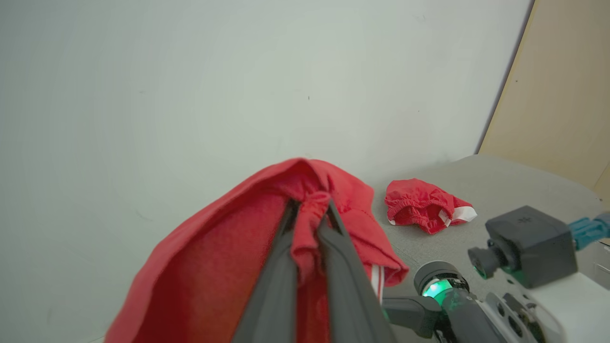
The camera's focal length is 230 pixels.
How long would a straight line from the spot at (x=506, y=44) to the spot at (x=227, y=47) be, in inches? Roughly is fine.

54 in

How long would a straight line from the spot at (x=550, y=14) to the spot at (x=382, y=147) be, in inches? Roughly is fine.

38 in

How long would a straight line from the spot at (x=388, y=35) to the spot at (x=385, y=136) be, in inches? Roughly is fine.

13 in

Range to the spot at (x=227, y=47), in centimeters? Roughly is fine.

44 cm

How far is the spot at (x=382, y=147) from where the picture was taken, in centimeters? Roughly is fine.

86 cm

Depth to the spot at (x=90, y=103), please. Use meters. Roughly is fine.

0.35 m

